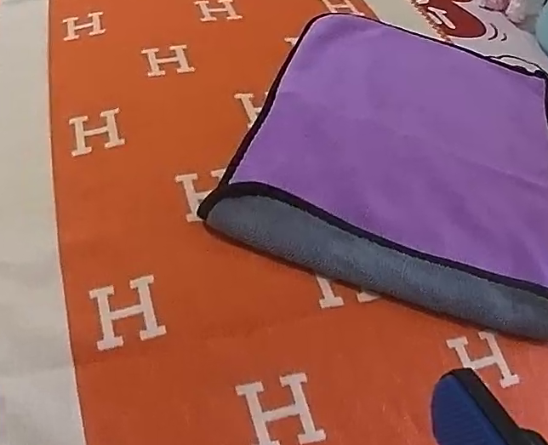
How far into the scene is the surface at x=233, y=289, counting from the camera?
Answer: 0.353 meters
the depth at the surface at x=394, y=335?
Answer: 0.346 meters
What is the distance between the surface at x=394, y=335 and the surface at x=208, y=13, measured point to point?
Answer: 0.403 meters
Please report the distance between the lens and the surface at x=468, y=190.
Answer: 0.429 meters
